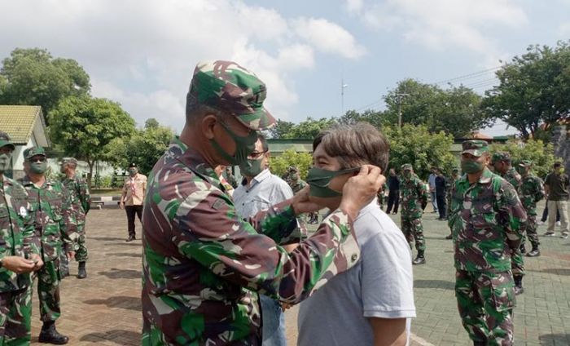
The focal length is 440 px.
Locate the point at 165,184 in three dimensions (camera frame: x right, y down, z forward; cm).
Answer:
(-45, 4, 167)

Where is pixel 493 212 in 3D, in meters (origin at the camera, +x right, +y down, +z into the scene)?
(2.10, 0.40, 4.45)

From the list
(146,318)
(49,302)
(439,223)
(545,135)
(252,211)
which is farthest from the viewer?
(545,135)

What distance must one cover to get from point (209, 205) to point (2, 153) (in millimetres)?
3142

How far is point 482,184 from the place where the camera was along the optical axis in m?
4.63

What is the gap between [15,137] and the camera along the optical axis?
26391 mm

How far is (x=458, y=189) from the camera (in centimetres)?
502

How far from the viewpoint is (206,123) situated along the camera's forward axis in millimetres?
1729

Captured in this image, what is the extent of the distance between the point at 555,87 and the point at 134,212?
44.5m

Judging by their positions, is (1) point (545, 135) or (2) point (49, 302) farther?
(1) point (545, 135)

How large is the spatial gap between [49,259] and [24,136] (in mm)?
25630

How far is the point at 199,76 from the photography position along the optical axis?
1.69 metres

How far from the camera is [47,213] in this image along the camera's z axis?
4965 mm

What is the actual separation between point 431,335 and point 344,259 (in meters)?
3.99

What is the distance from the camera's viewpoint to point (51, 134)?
34562mm

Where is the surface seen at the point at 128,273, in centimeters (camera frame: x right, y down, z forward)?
(-292, 187, 823)

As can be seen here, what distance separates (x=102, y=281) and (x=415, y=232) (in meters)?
5.93

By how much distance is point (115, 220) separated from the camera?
1694 cm

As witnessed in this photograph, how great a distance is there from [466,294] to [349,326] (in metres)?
3.05

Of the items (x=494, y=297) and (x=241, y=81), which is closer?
(x=241, y=81)

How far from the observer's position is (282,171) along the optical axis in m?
24.4

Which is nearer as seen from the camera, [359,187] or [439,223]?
[359,187]

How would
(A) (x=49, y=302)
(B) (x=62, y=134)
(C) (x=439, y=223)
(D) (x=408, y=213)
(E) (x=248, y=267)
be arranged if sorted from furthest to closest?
(B) (x=62, y=134) → (C) (x=439, y=223) → (D) (x=408, y=213) → (A) (x=49, y=302) → (E) (x=248, y=267)
